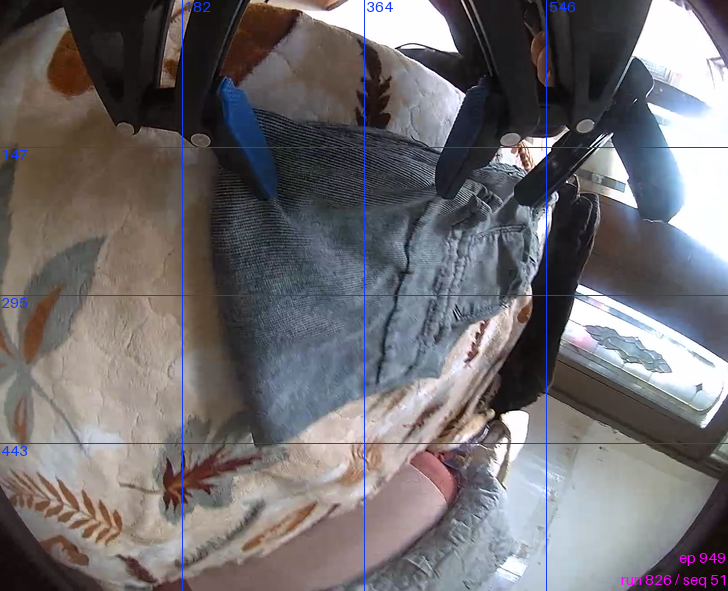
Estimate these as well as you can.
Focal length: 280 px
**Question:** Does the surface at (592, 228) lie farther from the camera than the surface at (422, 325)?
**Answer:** yes

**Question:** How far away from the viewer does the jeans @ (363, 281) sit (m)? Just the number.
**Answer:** 0.163

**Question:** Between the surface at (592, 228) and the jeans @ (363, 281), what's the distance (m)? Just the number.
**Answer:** 0.708

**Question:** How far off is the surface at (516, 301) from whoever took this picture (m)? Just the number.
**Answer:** 0.548

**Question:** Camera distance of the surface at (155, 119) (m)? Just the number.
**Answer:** 0.061

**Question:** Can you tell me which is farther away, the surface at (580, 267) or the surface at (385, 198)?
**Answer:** surface at (580, 267)

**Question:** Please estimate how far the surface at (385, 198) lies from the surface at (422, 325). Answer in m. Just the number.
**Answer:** 0.124

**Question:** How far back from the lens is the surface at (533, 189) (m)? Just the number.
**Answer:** 0.156

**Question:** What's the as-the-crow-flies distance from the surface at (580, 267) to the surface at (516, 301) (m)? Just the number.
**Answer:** 0.228

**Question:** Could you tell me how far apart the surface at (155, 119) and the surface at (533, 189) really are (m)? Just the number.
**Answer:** 0.204

